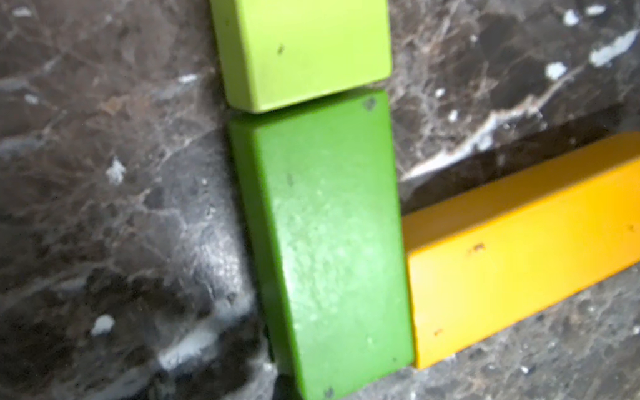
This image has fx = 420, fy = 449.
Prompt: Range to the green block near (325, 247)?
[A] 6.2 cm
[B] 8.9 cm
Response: B

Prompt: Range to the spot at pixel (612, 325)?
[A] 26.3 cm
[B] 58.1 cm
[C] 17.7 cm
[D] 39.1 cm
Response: C

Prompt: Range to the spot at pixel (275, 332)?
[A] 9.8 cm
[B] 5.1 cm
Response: A

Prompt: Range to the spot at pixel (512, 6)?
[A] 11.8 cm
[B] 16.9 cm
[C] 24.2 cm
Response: A

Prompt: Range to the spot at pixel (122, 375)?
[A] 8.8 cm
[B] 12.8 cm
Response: A

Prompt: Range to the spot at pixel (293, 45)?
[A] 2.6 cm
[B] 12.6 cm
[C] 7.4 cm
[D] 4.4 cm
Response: C

